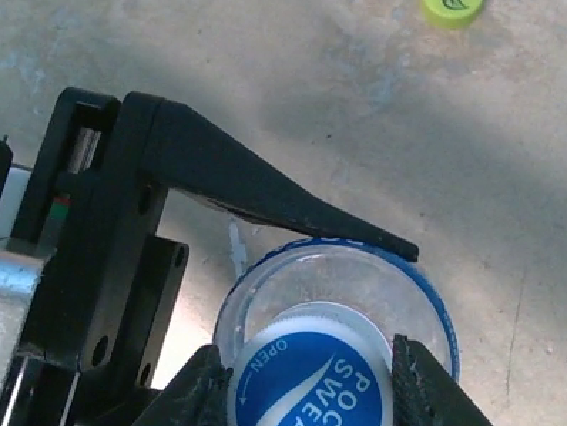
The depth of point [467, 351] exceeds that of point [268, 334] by 14.9 centimetres.
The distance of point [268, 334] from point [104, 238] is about 6.0 centimetres.
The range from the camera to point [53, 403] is 15.0 centimetres.
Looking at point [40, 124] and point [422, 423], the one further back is point [40, 124].
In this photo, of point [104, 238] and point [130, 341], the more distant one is point [130, 341].
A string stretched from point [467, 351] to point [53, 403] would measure 17.1 centimetres.
